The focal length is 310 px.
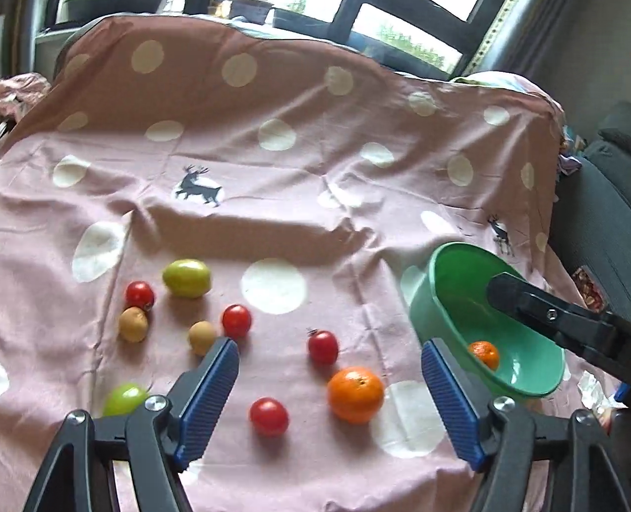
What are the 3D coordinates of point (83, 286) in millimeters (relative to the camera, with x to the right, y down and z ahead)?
(-200, 25, 204)

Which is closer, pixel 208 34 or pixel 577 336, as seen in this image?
pixel 577 336

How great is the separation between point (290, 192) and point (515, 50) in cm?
121.3

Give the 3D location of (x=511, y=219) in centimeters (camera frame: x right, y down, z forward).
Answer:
(43.6, -8.6, 57.6)

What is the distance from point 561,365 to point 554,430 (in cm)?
27.5

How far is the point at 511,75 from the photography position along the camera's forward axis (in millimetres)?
631

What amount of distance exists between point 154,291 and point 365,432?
0.22m

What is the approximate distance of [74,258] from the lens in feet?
0.74

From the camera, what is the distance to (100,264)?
0.22 metres

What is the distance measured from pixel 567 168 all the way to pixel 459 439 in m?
0.97

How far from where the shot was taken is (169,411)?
0.234 ft

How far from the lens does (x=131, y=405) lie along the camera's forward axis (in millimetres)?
153

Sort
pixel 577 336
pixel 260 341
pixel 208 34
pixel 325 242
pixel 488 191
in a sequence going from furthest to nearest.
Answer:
pixel 488 191 → pixel 208 34 → pixel 325 242 → pixel 260 341 → pixel 577 336

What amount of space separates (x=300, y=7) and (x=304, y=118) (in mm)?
864

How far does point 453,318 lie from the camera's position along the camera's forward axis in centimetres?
34.3

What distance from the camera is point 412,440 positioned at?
8.04 inches

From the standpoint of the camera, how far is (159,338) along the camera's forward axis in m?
0.22

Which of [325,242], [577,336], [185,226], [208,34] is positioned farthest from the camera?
[208,34]

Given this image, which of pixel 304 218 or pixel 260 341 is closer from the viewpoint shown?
pixel 260 341

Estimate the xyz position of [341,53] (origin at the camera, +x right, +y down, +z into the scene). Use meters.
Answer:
(0.047, -0.420, 0.528)

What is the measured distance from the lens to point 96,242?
234 millimetres

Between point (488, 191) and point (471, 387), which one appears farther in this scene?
point (488, 191)

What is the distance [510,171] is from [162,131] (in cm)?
70.4
